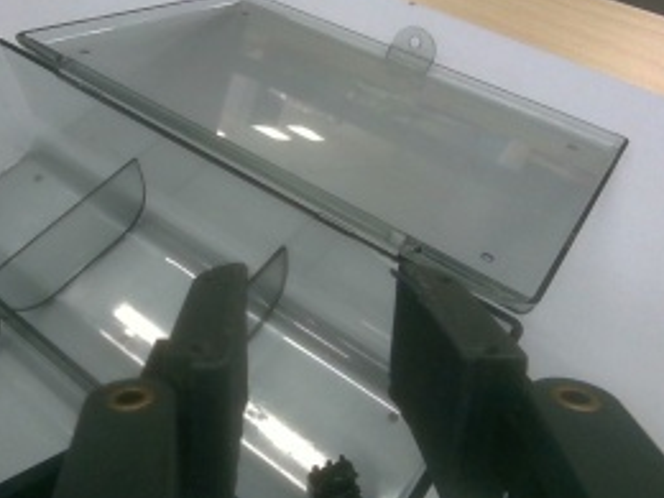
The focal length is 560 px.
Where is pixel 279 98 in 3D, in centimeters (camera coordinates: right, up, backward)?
(-2.2, 6.2, -23.0)

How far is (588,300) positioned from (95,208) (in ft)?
0.507

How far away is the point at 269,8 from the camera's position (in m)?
0.268

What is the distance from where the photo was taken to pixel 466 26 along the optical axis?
267mm

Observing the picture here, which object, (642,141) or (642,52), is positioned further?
(642,52)

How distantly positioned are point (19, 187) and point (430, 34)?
0.179m

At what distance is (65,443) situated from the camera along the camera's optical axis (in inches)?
5.55

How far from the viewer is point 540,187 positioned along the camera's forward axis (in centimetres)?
20.6

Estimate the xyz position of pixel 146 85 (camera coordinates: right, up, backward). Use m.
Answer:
(-0.077, 0.068, -0.227)

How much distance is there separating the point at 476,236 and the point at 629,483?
5.49 inches

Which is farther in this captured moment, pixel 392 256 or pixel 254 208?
pixel 254 208

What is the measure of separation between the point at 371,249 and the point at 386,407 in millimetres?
47

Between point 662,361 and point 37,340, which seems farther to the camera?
point 662,361

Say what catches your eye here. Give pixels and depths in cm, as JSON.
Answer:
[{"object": "divider", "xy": [65, 236], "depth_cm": 16.0}]

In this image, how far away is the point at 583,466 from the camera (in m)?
0.058

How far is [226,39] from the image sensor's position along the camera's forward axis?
25.2 centimetres

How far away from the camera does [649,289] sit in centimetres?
18.2

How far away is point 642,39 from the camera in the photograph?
0.309 m
